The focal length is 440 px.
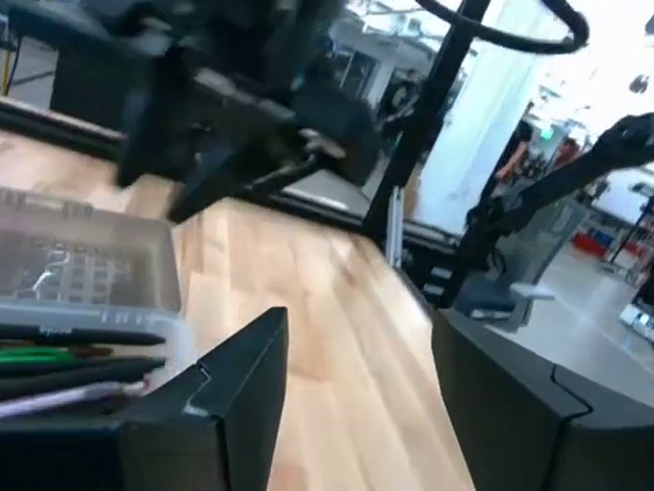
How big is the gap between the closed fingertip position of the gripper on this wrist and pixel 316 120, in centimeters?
12.2

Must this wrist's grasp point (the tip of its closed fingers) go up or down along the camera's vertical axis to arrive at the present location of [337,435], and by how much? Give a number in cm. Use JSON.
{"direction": "down", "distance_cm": 12.2}

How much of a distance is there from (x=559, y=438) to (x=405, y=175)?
2.595 ft

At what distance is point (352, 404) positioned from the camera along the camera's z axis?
36.9 cm

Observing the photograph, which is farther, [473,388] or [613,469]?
[473,388]

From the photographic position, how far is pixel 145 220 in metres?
0.49

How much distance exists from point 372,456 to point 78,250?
0.31 meters

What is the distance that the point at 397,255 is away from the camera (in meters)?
0.78

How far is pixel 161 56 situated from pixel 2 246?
0.24 m

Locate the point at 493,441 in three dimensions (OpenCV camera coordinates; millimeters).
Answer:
(29, 34, 76)

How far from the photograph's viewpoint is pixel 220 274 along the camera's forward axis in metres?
0.50

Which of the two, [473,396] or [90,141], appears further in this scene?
[90,141]

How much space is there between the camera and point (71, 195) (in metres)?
0.54

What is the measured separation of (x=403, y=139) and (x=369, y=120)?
24.49 inches

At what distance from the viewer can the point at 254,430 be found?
0.239 feet

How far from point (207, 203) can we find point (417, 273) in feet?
2.38

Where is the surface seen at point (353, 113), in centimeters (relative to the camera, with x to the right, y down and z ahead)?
(1.2, -5.9, 20.0)

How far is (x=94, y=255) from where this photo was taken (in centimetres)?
39.9

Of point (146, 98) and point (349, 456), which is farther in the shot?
point (349, 456)

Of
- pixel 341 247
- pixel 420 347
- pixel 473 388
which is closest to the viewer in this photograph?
pixel 473 388

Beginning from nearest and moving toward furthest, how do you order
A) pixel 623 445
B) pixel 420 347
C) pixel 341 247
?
1. pixel 623 445
2. pixel 420 347
3. pixel 341 247

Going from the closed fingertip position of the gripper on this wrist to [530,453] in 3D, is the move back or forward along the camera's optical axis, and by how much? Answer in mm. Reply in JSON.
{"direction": "back", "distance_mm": 44}

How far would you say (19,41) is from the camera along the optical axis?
81.9 cm

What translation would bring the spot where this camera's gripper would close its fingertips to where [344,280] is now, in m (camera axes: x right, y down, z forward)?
(0.015, 0.028, 0.511)

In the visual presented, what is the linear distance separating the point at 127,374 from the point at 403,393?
247mm

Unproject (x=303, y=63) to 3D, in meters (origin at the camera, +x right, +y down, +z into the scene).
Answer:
(-0.012, -0.089, 0.217)

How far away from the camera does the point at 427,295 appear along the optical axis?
0.93 m
